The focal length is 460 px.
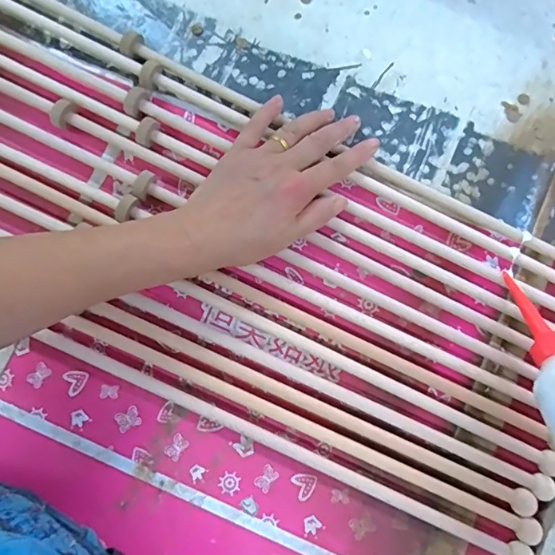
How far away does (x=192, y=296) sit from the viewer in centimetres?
39.3

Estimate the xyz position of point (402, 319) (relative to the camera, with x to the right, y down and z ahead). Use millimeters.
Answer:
(104, 35, 392)

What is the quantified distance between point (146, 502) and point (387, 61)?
43.2 centimetres

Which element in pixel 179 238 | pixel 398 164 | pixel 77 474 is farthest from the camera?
pixel 398 164

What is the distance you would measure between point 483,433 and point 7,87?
50.7 centimetres

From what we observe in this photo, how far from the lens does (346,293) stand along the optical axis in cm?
39.6

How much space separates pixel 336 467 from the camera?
37.3 centimetres

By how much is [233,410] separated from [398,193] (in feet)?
0.758

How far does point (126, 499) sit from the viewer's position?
36.9 centimetres

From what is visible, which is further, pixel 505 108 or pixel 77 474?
pixel 505 108

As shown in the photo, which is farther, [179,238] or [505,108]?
[505,108]

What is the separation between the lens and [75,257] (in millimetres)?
304

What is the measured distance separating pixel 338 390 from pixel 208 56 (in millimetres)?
323

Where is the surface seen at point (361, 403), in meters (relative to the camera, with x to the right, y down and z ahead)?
(0.067, 0.101, 0.379)

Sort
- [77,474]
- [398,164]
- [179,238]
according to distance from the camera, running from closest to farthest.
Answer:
[179,238] < [77,474] < [398,164]

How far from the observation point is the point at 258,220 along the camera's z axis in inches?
13.75

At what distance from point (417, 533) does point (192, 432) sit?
0.190 metres

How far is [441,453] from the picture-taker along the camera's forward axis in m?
0.374

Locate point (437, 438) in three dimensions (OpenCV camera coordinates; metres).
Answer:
(0.126, 0.127, 0.375)

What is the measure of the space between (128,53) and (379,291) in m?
0.304

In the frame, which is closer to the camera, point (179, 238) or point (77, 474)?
point (179, 238)

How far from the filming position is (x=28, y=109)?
406mm

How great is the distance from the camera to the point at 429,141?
41.6 cm
